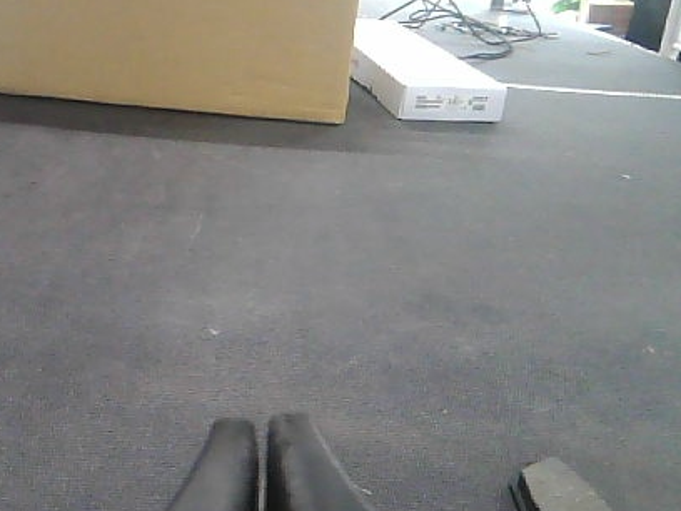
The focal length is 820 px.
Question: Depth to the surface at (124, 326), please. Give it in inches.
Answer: 19.5 inches

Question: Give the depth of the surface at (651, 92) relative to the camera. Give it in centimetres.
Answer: 143.3 centimetres

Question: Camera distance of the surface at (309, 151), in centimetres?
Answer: 89.9 centimetres

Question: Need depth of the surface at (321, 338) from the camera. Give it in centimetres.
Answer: 51.0 centimetres

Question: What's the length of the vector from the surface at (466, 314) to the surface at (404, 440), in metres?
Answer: 0.160 metres

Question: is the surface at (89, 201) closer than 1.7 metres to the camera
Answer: yes

